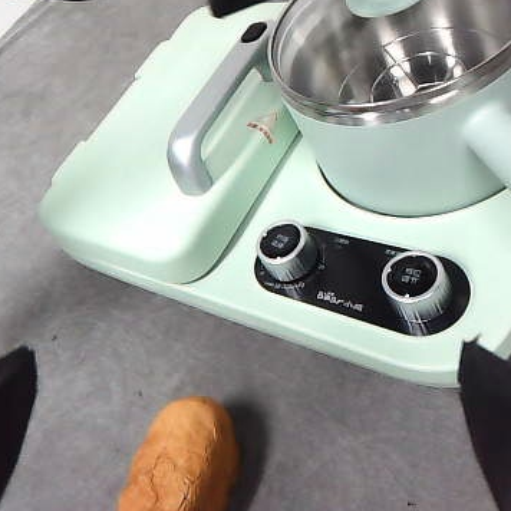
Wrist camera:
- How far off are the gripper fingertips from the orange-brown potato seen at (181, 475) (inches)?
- 10.3 inches.
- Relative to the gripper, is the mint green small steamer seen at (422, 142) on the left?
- No.
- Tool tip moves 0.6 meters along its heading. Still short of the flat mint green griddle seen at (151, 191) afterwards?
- No.
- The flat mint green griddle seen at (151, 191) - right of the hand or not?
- No.
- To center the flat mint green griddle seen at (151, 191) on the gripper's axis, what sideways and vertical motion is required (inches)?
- Left 2.6 inches, then down 3.1 inches.
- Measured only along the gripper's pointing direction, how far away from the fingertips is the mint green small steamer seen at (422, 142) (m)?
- 0.219 meters.
